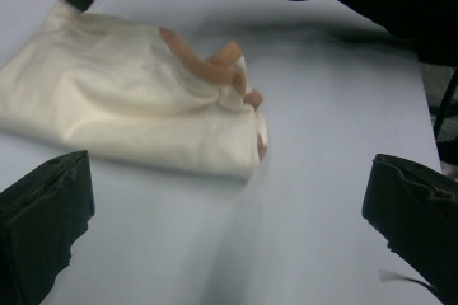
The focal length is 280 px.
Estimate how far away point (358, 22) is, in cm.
34.7
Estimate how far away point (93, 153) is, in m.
0.193
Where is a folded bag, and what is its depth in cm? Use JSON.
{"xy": [98, 121], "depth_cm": 19.1}
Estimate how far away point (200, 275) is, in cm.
15.4
